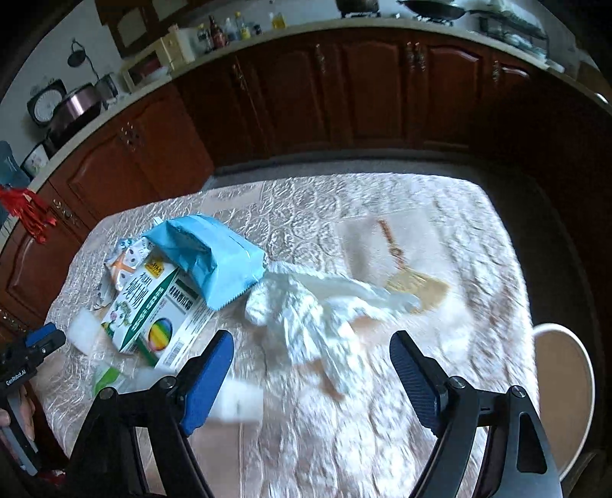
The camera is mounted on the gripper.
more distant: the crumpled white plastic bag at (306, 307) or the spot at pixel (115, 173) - The spot at pixel (115, 173).
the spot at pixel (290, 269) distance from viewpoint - 195 mm.
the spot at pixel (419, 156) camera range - 1116 mm.
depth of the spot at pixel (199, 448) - 137 mm.
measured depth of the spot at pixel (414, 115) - 909 mm.
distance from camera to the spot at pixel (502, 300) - 149 mm.
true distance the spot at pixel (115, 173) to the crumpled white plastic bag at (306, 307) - 1016 mm.
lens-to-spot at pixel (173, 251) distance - 198 mm.
